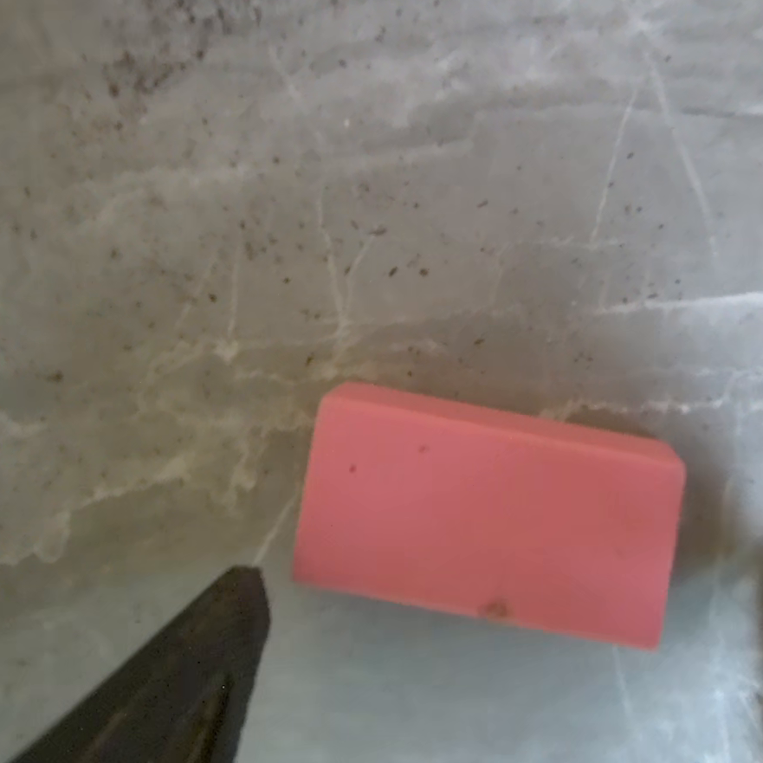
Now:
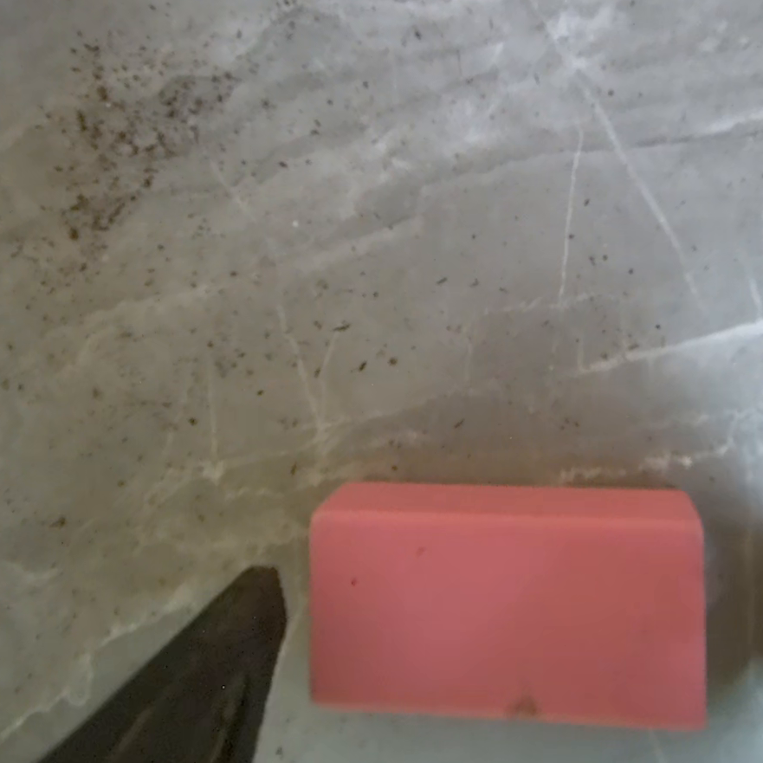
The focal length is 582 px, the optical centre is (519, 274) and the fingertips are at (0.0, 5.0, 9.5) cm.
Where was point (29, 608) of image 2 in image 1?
[9, 458]
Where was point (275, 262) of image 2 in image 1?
[320, 157]
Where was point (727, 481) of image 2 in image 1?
[718, 431]
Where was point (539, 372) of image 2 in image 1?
[561, 305]
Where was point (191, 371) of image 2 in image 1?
[218, 248]
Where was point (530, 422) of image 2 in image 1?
[546, 350]
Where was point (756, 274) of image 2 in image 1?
out of view
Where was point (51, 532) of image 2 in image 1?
[45, 385]
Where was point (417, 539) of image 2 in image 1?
[422, 438]
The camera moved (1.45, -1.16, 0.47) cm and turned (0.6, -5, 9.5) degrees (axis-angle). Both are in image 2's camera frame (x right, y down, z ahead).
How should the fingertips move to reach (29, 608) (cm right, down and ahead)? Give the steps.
In image 1: (9, 458)
Lens distortion: small
Without the rotation = (9, 458) rotated by (-0.6, 5, -9.5) degrees = (125, 525)
Shift in x = 125 - 29 = 96 px
Pixels from centre = 125 - 519 = -394 px
Depth = (focal length × move right - pixels from centre × move ahead) / shift = (582 × 1.45 - (-394) × 0.47) / 96 = (843.9 - (-185.18)) / 96 = 1029.08 / 96 = 10.7 cm
Right of the camera ≈ -9.0 cm
Down from the camera ≈ 5.8 cm
From the fingertips = (right, down, depth) - fingertips = (-9.0, 5.8, 10.7) - (0.0, 5.0, 9.5) = (-9.0, 0.8, 1.2) cm
Between the fingers? no
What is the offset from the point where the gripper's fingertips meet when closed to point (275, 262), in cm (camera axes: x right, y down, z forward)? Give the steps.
In image 1: (320, 157)
Lens distortion: small
Without the rotation = (320, 157) rotated by (-0.6, 5, -9.5) degrees = (360, 196)
Shift in x = 360 - 275 = 85 px
Pixels from centre = 360 - 519 = -159 px
Depth = (focal length × move right - pixels from centre × move ahead) / shift = (582 × 1.45 - (-159) × 0.47) / 85 = (843.9 - (-74.73)) / 85 = 918.63 / 85 = 10.8 cm
Right of the camera = (x - centre x) × depth / focal length = (275 - 519) × 10.8 / 582 = -4.5 cm
Down from the camera = (y - centre y) × depth / focal length = (262 - 274) × 10.8 / 582 = -0.2 cm
From the fingertips = (right, down, depth) - fingertips = (-4.5, -0.2, 10.8) - (0.0, 5.0, 9.5) = (-4.5, -5.2, 1.3) cm
Between the fingers? no
